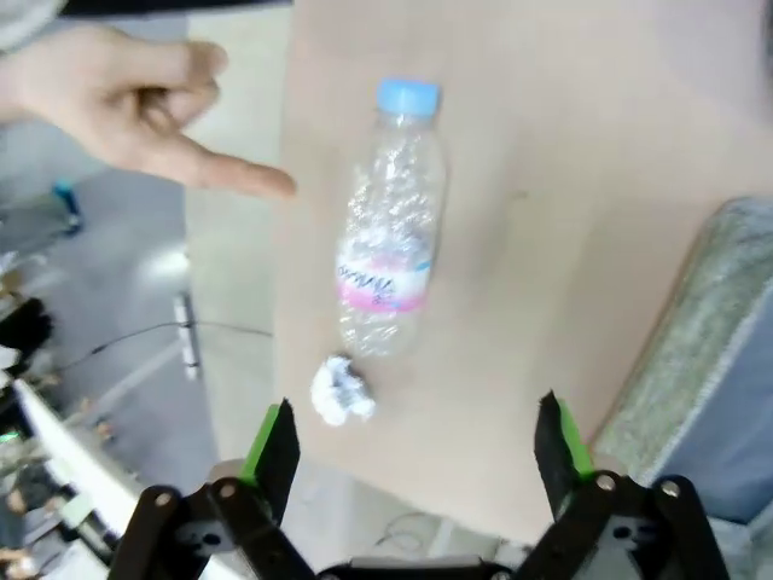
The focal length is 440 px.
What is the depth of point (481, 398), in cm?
32.2
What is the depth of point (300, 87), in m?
0.267
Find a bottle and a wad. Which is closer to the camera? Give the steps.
Bottle: at (389, 242), depth ≈ 24.5 cm
Wad: at (342, 392), depth ≈ 35.0 cm
Comparison: 24.5 < 35.0
Closer to the camera: bottle
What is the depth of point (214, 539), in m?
0.093
